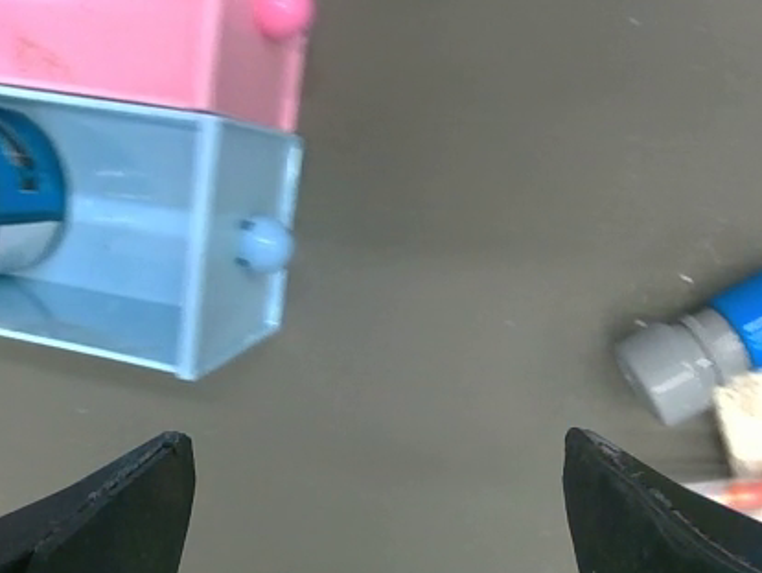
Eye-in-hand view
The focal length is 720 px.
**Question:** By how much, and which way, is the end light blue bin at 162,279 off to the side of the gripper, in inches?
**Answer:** Maybe 3.3 inches to the left.

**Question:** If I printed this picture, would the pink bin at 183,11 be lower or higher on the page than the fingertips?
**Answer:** The pink bin at 183,11 is higher in the picture.

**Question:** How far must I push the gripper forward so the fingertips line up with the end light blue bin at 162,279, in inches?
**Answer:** Estimated 4.8 inches.

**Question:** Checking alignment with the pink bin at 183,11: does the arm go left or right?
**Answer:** My answer: left.

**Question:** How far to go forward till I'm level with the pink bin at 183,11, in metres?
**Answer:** 0.180 metres along the approach axis.

